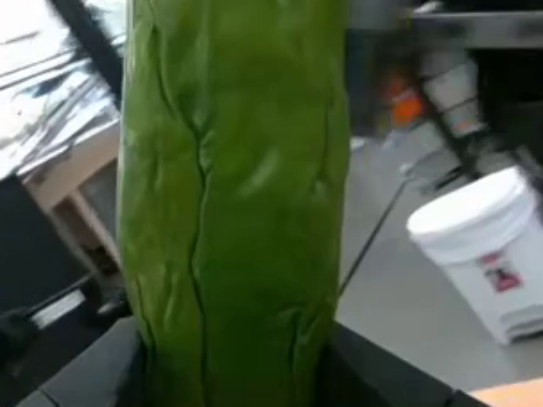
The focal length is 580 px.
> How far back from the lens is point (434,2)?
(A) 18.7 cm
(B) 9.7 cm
A
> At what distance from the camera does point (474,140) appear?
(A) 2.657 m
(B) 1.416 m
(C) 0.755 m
A
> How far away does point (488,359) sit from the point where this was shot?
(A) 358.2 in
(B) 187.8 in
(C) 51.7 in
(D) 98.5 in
D
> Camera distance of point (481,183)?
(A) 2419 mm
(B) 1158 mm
A
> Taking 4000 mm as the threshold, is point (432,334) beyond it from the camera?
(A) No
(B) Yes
A
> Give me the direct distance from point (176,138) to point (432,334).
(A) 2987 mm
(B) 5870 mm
A
